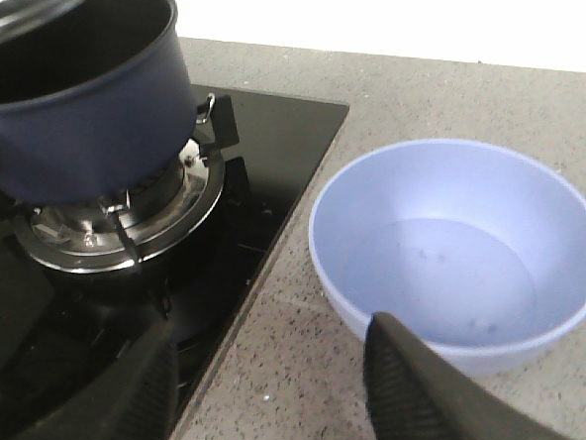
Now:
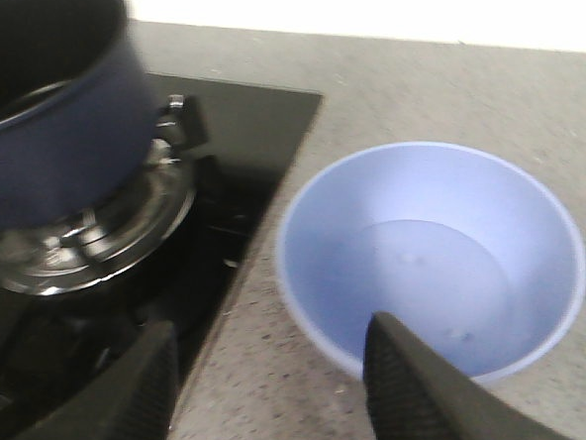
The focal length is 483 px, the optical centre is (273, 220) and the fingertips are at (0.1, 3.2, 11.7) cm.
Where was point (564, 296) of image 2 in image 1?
out of view
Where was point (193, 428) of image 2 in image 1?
[218, 402]
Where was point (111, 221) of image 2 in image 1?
[143, 210]
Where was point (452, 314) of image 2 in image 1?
[476, 306]
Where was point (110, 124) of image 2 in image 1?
[154, 109]
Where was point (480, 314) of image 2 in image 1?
[504, 306]
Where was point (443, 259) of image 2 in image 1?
[466, 255]
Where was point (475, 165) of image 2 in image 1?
[498, 163]
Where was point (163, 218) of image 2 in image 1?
[194, 209]
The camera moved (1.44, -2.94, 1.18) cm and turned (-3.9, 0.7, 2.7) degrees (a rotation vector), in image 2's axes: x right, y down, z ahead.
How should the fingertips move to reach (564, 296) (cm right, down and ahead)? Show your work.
Match in image 1: out of view, so can't triangulate
Depth by eye ~ 22.3 cm
Right of the camera = (x - centre x) * depth / focal length = (564 - 273) * 22.3 / 483 = 13.4 cm
Down from the camera = (y - centre y) * depth / focal length = (296 - 220) * 22.3 / 483 = 3.5 cm
From the fingertips = (right, down, depth) - fingertips = (13.4, 3.5, 22.3) - (0.1, 3.2, 11.7) = (13.3, 0.3, 10.6) cm
Between the fingers? no
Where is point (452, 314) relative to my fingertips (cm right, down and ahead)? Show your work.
Match in image 1: (476, 306)
Lens distortion: small
With the camera's turn undone = (476, 306) rotated by (3.9, -0.7, -2.7) degrees = (470, 263)
Disparity in y = 263 - 314 = -51 px
Pixels from centre = 263 - 220 = 43 px
Depth = (focal length * move down - pixels from centre * move ahead) / disparity = (483 * (-2.94) - 43 * 1.18) / (-51) = (-1420.02 - 50.74) / (-51) = -1470.76 / (-51) = 28.8 cm
Right of the camera = (x - centre x) * depth / focal length = (452 - 273) * 28.8 / 483 = 10.7 cm
Down from the camera = (y - centre y) * depth / focal length = (314 - 220) * 28.8 / 483 = 5.6 cm
From the fingertips = (right, down, depth) - fingertips = (10.7, 5.6, 28.8) - (0.1, 3.2, 11.7) = (10.6, 2.4, 17.1) cm
Between the fingers? no
